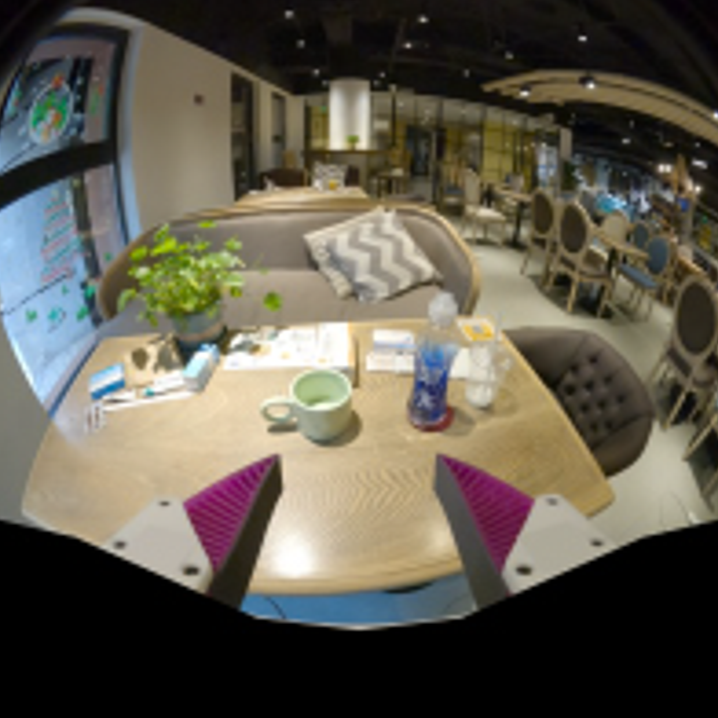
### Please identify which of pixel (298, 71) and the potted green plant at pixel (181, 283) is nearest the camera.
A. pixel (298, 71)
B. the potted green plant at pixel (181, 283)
B

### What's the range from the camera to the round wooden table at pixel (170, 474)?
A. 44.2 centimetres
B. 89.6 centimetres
A

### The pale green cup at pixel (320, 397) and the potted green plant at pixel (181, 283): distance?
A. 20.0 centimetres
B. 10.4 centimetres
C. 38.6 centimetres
C

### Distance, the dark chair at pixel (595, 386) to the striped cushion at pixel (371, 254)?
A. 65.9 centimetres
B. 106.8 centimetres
B

